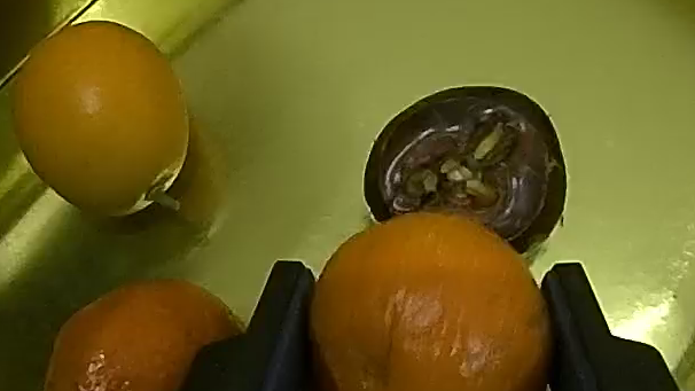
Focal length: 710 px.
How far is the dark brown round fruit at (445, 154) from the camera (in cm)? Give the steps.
Actual size ≈ 3.7 cm
Endpoints: (375, 140), (566, 180)
Apparent size = √((566 - 375)² + (180 - 140)²) = 195 px
Depth = focal length · actual size / apparent size = 710 · 3.7 / 195 = 13.5 cm
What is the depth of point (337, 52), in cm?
16.5
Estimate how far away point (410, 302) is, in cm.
9.6
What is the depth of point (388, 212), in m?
0.129
